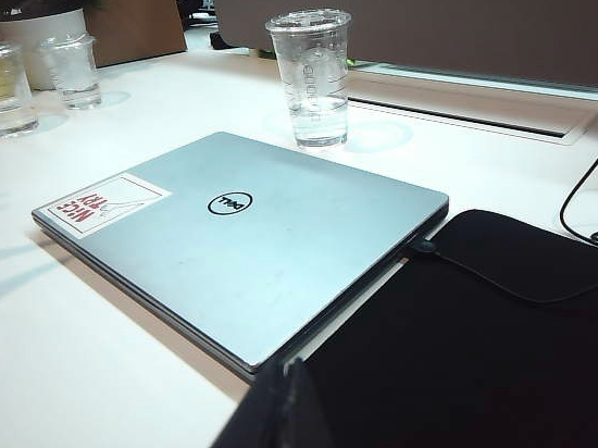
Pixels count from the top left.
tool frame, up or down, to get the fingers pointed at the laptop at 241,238 Down.
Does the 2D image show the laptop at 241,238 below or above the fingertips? Above.
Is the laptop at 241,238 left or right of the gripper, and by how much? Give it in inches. Left: 2.7 inches.
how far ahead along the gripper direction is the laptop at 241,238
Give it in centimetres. Approximately 25.0 centimetres.
